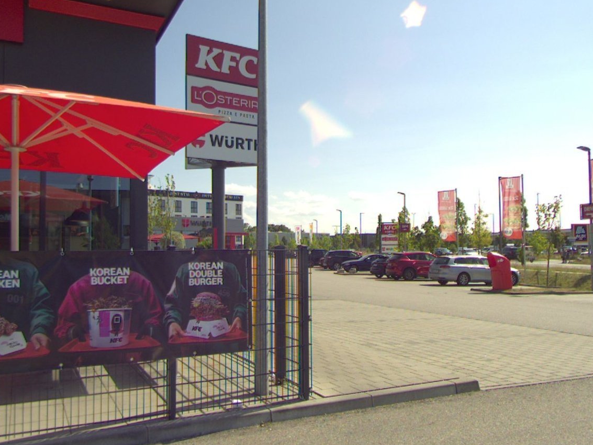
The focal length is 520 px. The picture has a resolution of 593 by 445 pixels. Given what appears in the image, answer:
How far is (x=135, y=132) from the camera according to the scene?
21.7 feet

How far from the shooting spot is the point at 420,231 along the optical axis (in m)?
44.1

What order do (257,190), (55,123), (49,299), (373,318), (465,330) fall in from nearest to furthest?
(49,299), (257,190), (55,123), (465,330), (373,318)

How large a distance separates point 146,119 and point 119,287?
286 cm

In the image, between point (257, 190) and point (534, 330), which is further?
point (534, 330)

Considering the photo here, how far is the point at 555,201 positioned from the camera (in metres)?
31.0

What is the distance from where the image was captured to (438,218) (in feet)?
141

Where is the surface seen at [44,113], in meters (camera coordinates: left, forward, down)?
(2.90, 5.76, -1.21)

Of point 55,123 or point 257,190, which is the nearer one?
point 257,190

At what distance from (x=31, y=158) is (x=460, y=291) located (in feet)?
49.1

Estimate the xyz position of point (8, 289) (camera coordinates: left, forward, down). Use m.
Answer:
(1.96, 3.37, 0.44)

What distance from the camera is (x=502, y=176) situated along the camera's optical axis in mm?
35978

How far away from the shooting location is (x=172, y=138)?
6.44 metres

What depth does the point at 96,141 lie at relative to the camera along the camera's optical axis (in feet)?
24.5

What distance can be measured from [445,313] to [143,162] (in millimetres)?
7486

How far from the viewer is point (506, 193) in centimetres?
3576

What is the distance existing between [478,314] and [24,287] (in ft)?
33.6

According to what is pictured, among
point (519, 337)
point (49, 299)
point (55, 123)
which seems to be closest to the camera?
point (49, 299)

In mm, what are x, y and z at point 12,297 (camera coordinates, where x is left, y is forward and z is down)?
(1932, 3373, 486)

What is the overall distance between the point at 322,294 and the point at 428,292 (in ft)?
12.7

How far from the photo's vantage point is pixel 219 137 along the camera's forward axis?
151 ft

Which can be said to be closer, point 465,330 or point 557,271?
point 465,330

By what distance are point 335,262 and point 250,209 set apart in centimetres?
4058
